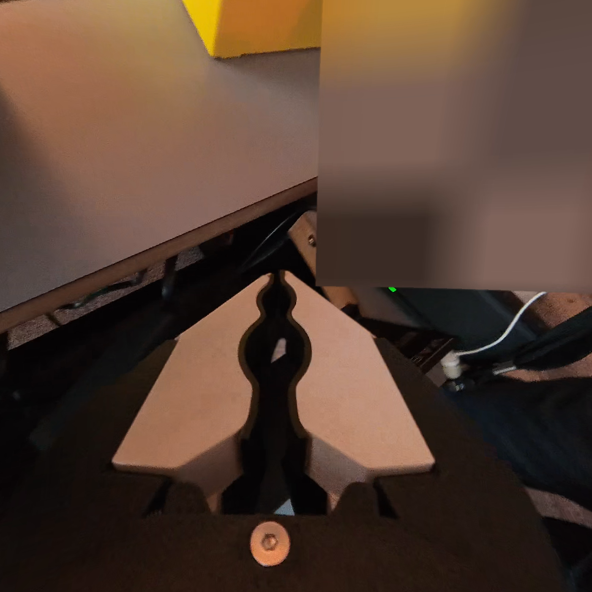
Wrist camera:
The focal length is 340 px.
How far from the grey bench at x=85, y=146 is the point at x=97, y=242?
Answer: 6.0 centimetres
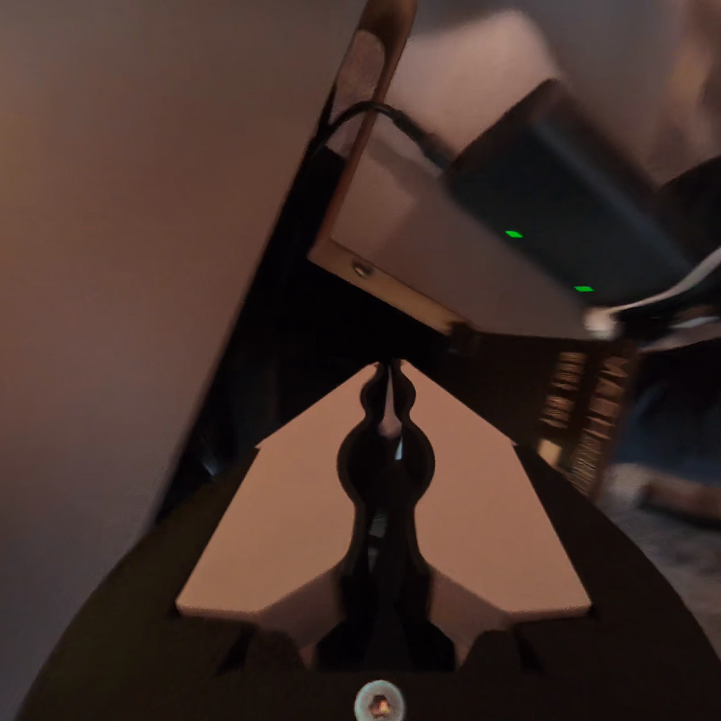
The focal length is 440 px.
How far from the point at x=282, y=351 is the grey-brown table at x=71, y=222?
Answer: 9.3 centimetres
